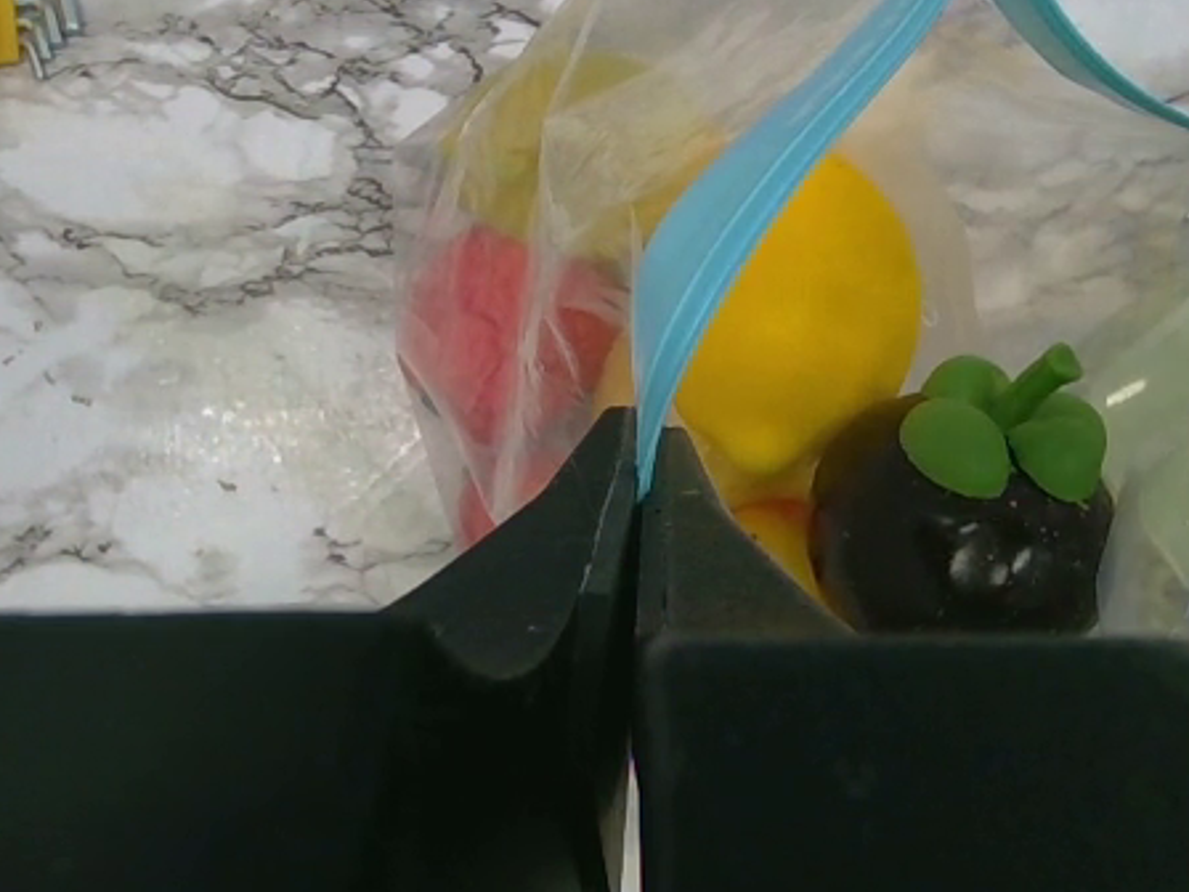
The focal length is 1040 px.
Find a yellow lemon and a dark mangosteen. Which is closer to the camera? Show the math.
Yellow lemon: pixel (810, 341), depth: about 23.3 cm
Dark mangosteen: pixel (962, 508), depth: about 20.2 cm
Depths: 20.2 < 23.3
Answer: dark mangosteen
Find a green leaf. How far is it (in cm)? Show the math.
Pixel: (951, 439)
Opposite edges: (904, 419), (1011, 473)
Span in pixels = sqrt((1011 - 904)^2 + (473 - 419)^2) = 120 px
Actual span: about 2.3 cm
Depth = focal length * actual span / span in pixels = 1040 * 2.3 / 120 = 19.9 cm
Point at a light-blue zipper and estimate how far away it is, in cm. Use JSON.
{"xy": [704, 242], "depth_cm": 12.5}
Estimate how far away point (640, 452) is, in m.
0.125
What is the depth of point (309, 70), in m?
0.361
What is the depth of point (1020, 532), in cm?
20.0
